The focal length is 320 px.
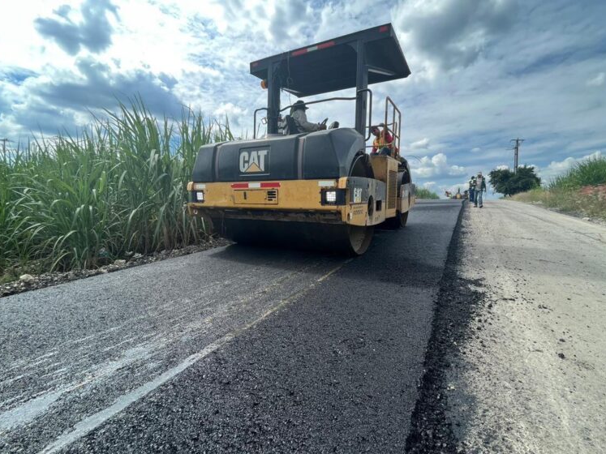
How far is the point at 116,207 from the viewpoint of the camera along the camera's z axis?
4178 millimetres

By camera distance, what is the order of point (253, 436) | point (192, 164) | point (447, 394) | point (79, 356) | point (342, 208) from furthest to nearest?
point (192, 164), point (342, 208), point (79, 356), point (447, 394), point (253, 436)

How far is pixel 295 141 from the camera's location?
124 inches

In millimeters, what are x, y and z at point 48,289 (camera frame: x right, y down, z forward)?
(-2126, 524, 2716)

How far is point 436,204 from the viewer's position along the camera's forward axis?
1324cm

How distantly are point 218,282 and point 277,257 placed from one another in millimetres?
978

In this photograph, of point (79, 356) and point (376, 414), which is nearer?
point (376, 414)

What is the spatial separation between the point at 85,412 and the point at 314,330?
3.62 ft

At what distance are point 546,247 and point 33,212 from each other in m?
6.55

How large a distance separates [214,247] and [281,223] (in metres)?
1.36

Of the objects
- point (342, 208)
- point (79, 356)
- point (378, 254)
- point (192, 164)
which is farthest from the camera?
point (192, 164)

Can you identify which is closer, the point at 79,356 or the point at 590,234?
the point at 79,356

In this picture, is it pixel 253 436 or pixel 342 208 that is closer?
pixel 253 436

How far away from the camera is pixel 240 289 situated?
2578 mm

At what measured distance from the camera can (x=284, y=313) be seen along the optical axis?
211 cm

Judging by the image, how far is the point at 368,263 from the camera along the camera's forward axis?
11.4ft

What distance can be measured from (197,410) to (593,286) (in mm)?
3352

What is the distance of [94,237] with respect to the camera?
3720 millimetres

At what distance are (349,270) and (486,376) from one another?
69.4 inches

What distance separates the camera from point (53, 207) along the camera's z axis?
12.1 ft

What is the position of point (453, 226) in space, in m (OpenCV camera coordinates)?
(3.02, -0.01, 6.33)

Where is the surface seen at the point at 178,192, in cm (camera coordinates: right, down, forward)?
(-176, -49, 456)

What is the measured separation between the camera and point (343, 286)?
2.67 metres
